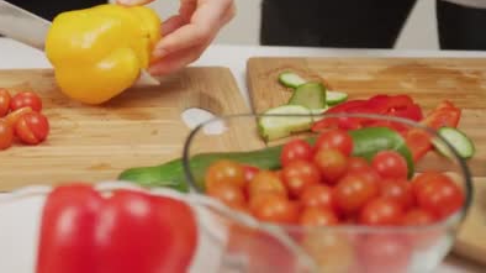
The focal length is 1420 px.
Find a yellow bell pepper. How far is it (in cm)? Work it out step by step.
Position in the image: (101, 50)
Endpoints: (54, 73), (159, 19)
Size in the image = sqrt((159 - 54)**2 + (73 - 19)**2) = 118 px
Physical size ~ 11.5 cm
Distance = focal length * physical size / size in the image = 1420 * 11.5 / 118 = 138.4 cm
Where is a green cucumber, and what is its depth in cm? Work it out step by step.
Position in the image: (260, 159)
Endpoints: (120, 179), (403, 140)
Size in the image = sqrt((403 - 120)**2 + (179 - 140)**2) = 286 px
Physical size ~ 23.8 cm
Distance = focal length * physical size / size in the image = 1420 * 23.8 / 286 = 118.2 cm
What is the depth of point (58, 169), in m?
1.28
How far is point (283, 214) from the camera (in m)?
1.05
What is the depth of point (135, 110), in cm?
140.1
